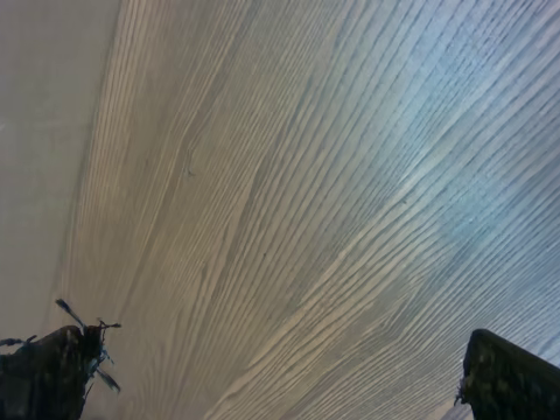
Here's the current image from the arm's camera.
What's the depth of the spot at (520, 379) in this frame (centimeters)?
7.4 cm
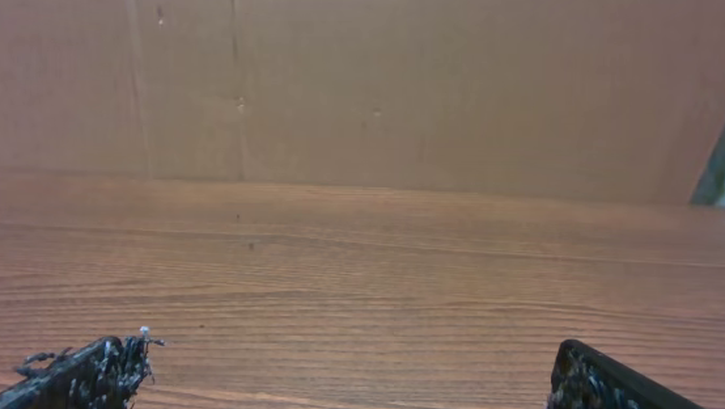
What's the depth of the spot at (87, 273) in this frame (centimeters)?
41.1 cm
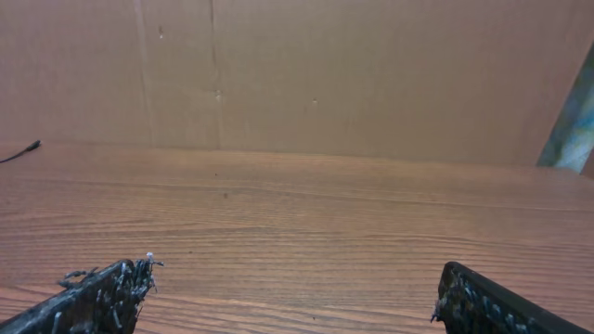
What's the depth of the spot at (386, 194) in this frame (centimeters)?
50.0 cm
